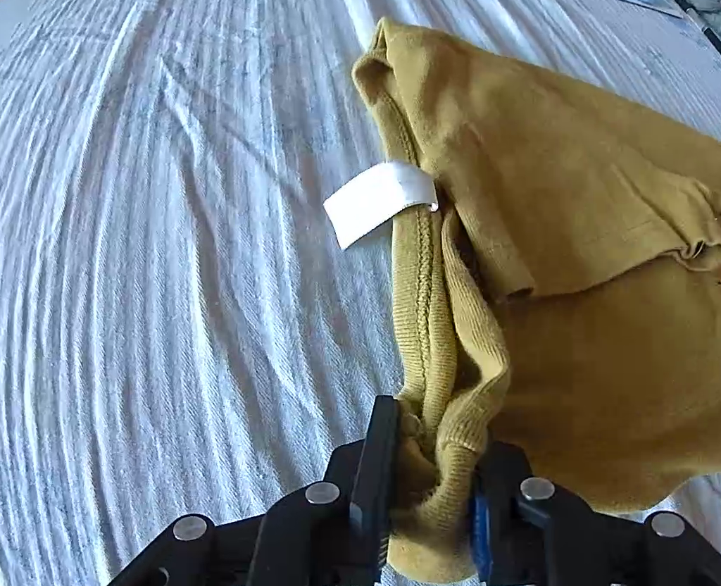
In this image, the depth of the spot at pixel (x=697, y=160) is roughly 17.6 centimeters.
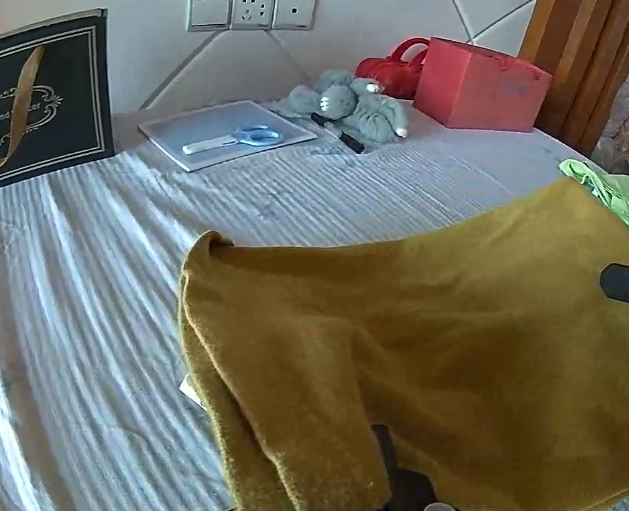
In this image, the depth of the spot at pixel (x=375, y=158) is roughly 52.8 centimeters.
